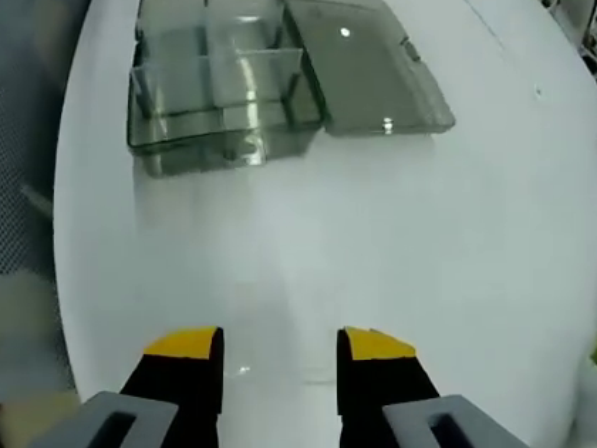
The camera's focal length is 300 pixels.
Can you see whether the spot at pixel column 501, row 88 or the spot at pixel column 47, row 258 is farther from the camera?
Answer:
spot at pixel column 501, row 88
Need depth of the box seen at column 225, row 84 from the camera. [centimetres] Number only.
Answer:
18.2
What's the distance to the spot at pixel column 384, row 196 from the camera position, in centimetres? Number only.
Answer:
21.4
For the spot at pixel column 195, row 209 and the spot at pixel column 528, row 86, which is farther from the camera?
Answer:
spot at pixel column 528, row 86
Give an estimate of the distance between the box seen at column 225, row 84 and the spot at pixel column 101, row 268. [centimetres] Number only.
Answer:
14.7
How far from the camera would you say the spot at pixel column 101, row 268 is, in centimetres? Number only.
Answer:
16.3
How far is the spot at pixel column 47, row 258 to the spot at pixel column 528, row 86, in centimetres? Number only.
Answer:
59.4
